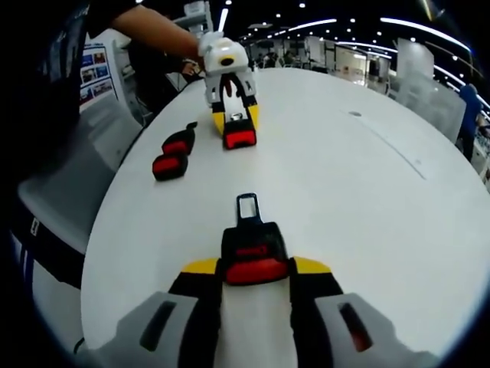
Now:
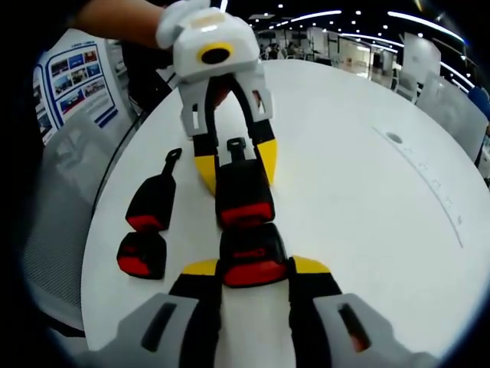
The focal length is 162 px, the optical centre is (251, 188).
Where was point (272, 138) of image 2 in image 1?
[256, 103]
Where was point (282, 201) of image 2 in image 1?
[263, 138]
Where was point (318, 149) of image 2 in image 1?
[289, 118]
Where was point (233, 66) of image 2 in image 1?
[235, 67]
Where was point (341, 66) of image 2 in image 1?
[337, 74]
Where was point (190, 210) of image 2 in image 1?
[205, 146]
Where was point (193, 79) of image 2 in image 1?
[214, 73]
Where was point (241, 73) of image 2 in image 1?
[239, 72]
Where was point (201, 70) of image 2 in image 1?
[219, 68]
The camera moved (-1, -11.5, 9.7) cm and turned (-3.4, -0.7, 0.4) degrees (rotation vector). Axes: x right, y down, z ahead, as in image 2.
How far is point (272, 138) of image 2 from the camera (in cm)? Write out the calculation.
Same point in image 1: (256, 103)
Lens distortion: too large to triangulate
Depth by eye ≈ 15.5 cm
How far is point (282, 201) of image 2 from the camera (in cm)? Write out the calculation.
Same point in image 1: (263, 138)
Lens distortion: small
With the camera's turn undone = (263, 138) rotated by (3.4, 0.7, -0.4) degrees = (265, 127)
Shift in y = 127 - 201 = -74 px
Pixels from centre = 127 - 188 = -61 px
Depth = (focal length · move down - pixels from centre · move ahead) / shift = (162 · (-11.5) - (-61) · 9.7) / (-74) = (-1863 - (-591.7)) / (-74) = -1271.3 / (-74) = 17.2 cm
